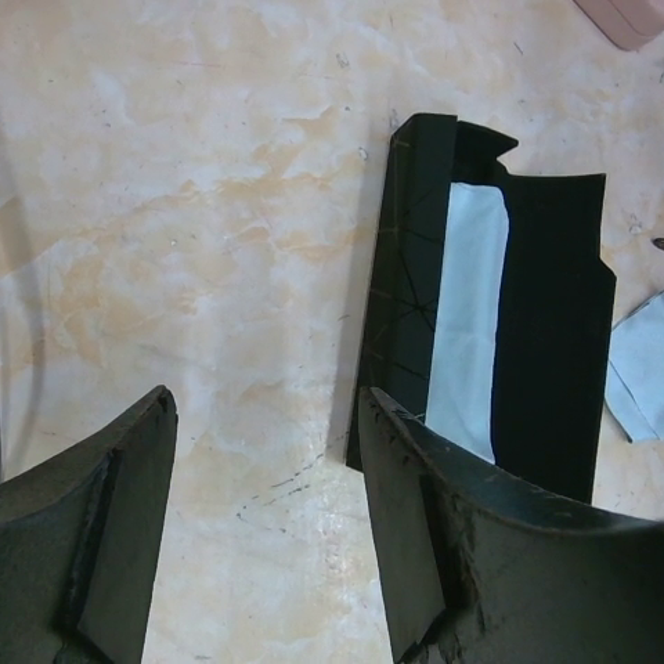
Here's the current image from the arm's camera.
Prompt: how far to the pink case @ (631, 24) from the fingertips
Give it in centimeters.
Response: about 30.8 cm

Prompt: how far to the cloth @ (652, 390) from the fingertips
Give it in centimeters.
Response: about 24.9 cm

